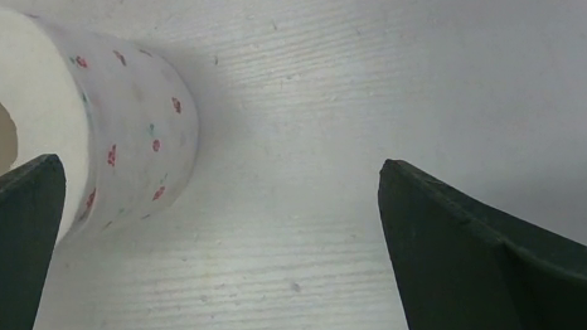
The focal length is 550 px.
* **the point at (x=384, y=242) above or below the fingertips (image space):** below
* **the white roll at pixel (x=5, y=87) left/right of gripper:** left
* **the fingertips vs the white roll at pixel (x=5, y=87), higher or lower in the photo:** lower
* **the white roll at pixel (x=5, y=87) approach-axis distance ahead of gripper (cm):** 6
